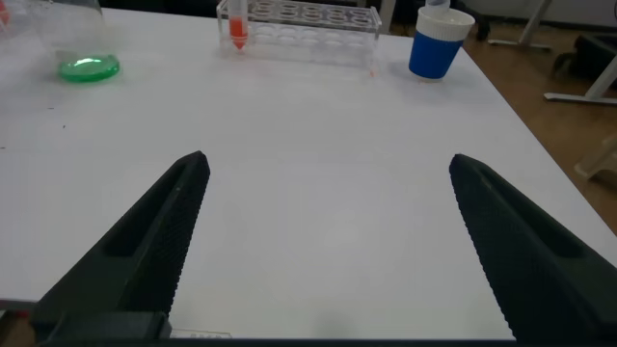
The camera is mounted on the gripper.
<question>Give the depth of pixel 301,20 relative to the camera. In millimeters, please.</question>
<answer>~460 mm</answer>
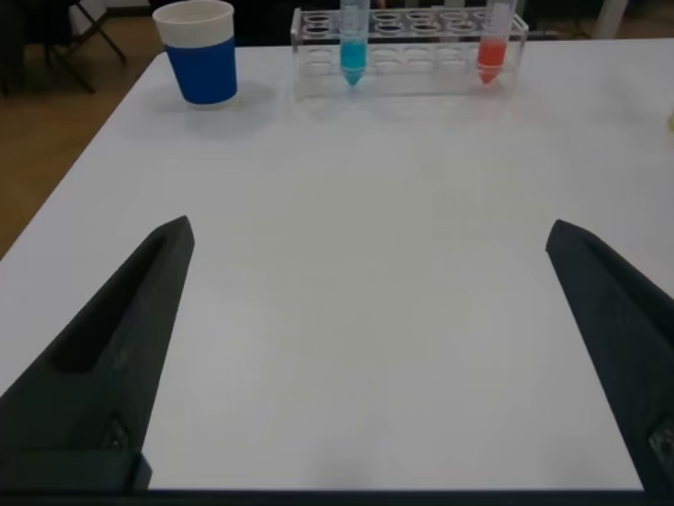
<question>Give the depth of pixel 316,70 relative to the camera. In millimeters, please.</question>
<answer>~533 mm</answer>
